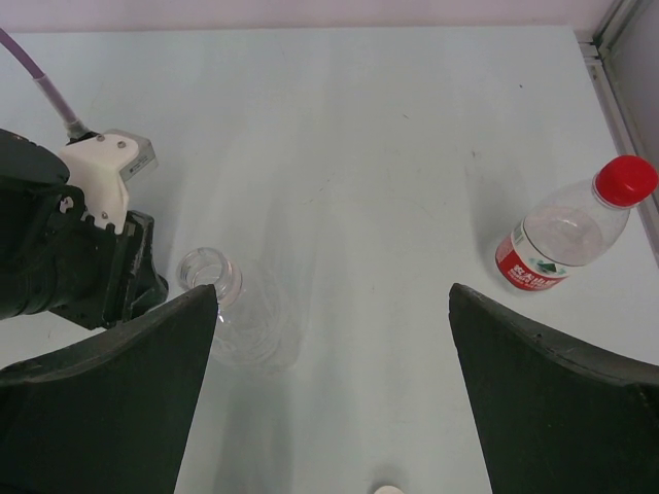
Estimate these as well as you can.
Input: Estimate how far the bottle @ (x=570, y=228) sits to the left or right of the gripper tips.
Output: Right 0.182 metres
Input: Please say distance from gripper finger tip until the red cap.
Output: 0.229 metres
Input: Depth estimate for the bottle @ (x=570, y=228), please.
Output: 0.306 metres
